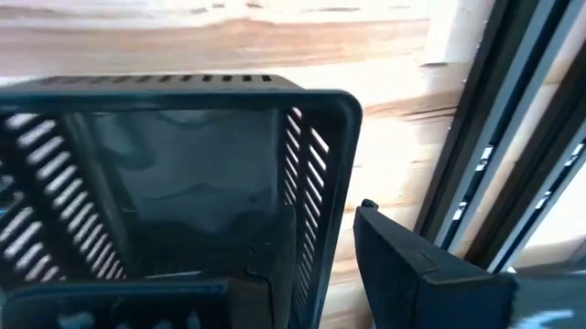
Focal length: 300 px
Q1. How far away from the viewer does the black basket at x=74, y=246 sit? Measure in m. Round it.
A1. Maybe 0.13 metres.

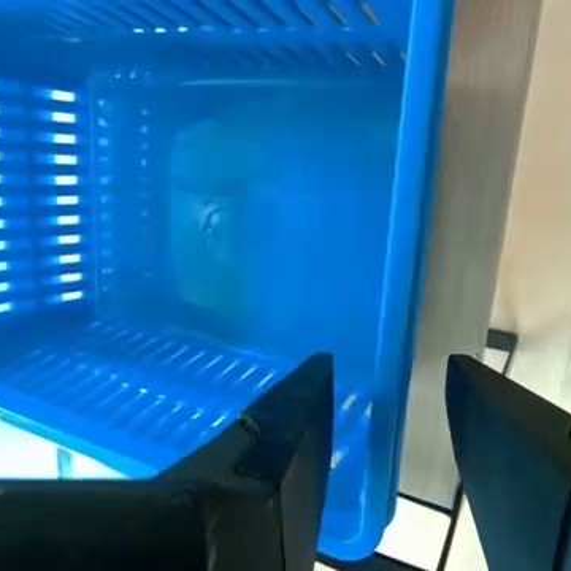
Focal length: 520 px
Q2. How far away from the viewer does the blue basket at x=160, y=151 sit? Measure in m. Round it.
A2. Maybe 0.21 metres.

